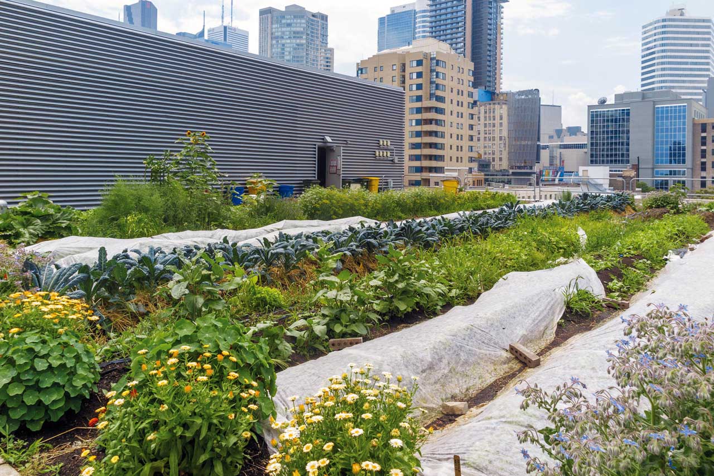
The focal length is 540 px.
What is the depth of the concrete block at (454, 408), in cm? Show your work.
Edge pixels: (441, 407), (468, 408)
True size ≈ 15.1 cm
Apparent size = √((468 - 441)² + (408 - 407)²) = 27 px
Depth = focal length × true size / apparent size = 540 × 15.1 / 27 = 302.0 cm
